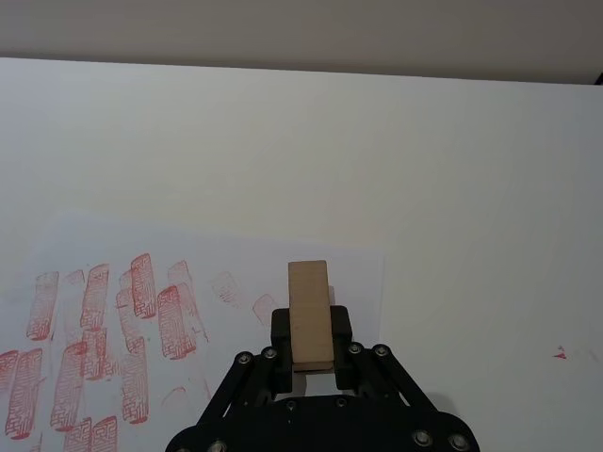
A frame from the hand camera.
Question: Which object has the greater depth, pixel column 410, row 298 or the stamp near column 310, row 312?
Answer: pixel column 410, row 298

Question: What is the range offset of pixel column 47, row 46 behind pixel column 171, row 104? Give it in cm.
Answer: 7.1 cm

Question: Give me the depth of pixel column 41, row 315. Give it in cm.
Answer: 20.9 cm

Question: Depth to pixel column 541, row 333, please. Give it in cm.
Answer: 18.3 cm

Question: Distance, the stamp near column 310, row 312 to pixel column 124, row 351? Give it in cm.
Answer: 10.4 cm

Question: What's the camera depth reading for pixel column 124, row 351? Give it in cm.
Answer: 19.5 cm

Question: I need the actual distance from pixel column 541, row 333 to pixel column 171, row 104, not the on-screen one. Give it in cm.
Answer: 29.1 cm

